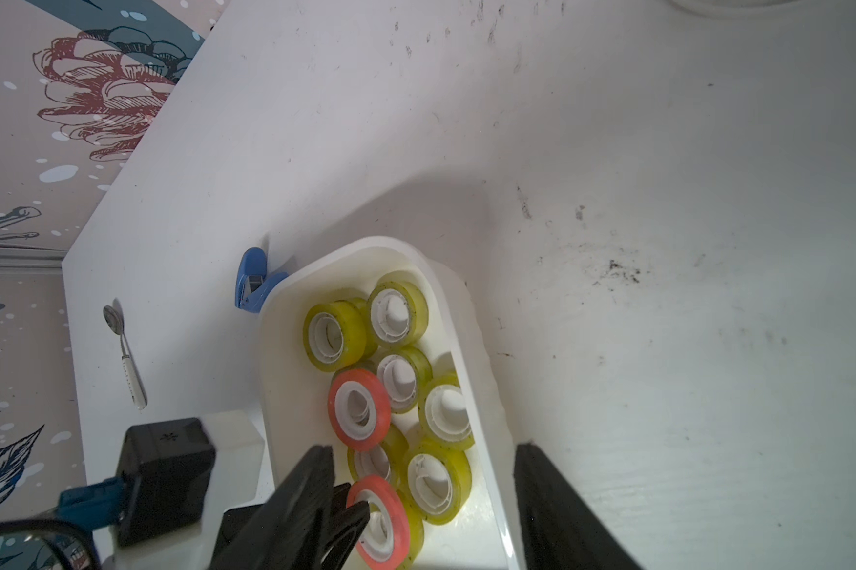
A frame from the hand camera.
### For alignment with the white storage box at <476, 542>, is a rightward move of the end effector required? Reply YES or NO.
YES

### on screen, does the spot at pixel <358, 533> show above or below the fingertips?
below

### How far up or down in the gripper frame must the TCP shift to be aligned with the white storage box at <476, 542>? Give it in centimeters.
down by 16.0 centimetres

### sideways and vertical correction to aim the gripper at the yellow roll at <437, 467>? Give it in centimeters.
right by 1.1 centimetres; down by 11.4 centimetres

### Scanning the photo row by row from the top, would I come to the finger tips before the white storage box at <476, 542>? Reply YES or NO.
YES

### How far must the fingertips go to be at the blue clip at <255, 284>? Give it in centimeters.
29.0 centimetres

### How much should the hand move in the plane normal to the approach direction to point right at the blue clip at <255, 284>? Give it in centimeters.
left by 16.7 centimetres; down by 6.8 centimetres

